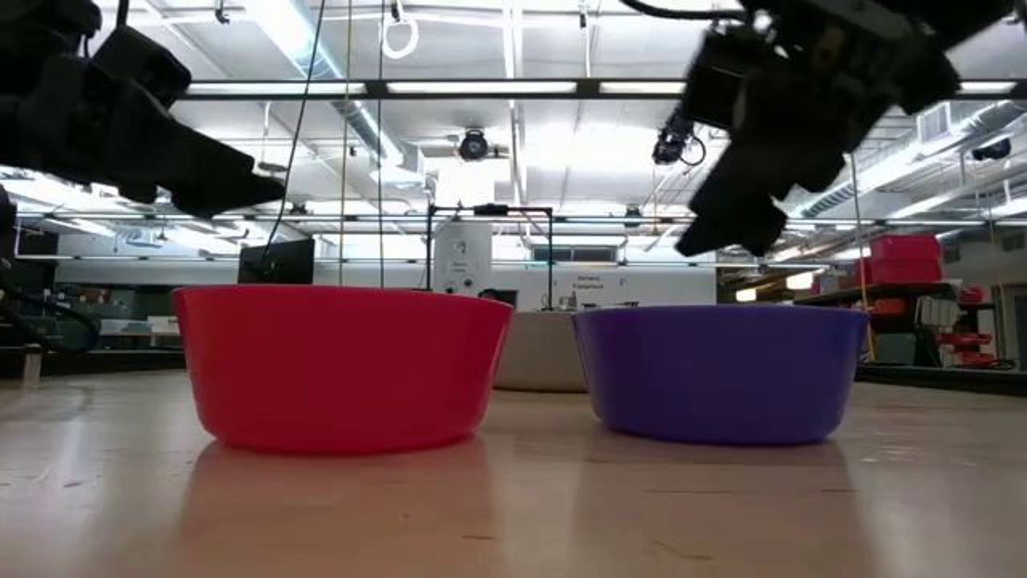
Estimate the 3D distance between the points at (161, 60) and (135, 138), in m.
0.085
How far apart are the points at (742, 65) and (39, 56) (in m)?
0.471
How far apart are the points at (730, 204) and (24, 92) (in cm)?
46.7
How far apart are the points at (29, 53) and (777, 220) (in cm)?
51.2
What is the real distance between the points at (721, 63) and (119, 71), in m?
0.402
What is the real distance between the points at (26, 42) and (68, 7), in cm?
3.9
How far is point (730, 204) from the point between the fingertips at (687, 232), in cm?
2.8
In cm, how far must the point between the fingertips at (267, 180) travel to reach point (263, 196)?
3.6
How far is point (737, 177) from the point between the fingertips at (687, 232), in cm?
3.9
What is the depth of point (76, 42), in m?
0.385
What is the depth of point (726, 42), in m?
0.312
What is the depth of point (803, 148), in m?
0.267
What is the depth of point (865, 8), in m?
0.233
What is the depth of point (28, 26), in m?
0.358
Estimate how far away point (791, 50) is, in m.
0.276
